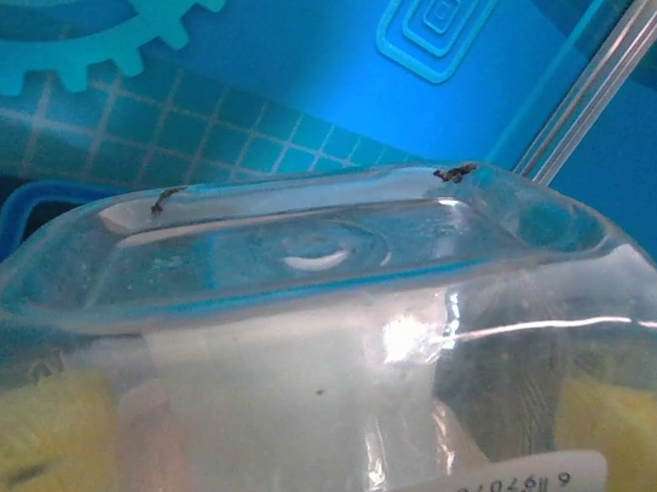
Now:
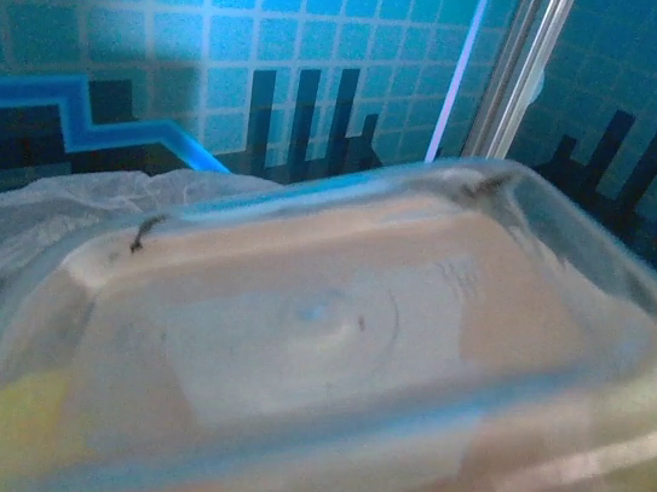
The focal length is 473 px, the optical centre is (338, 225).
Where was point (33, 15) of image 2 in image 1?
[164, 160]
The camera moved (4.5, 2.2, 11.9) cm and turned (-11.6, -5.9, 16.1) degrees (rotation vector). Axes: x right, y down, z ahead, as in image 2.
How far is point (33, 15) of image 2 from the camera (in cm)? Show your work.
In image 1: (164, 160)
Lens distortion: small
Without the rotation = (164, 160) rotated by (11.6, 5.9, -16.1) degrees = (187, 109)
Shift in x = 187 - 33 = 154 px
Pixels from centre = 187 - 338 = -151 px
Depth = (focal length · move right - pixels from centre · move ahead) / shift = (473 · 4.5 - (-151) · 11.9) / 154 = (2128.5 - (-1796.9)) / 154 = 3925.4 / 154 = 25.5 cm
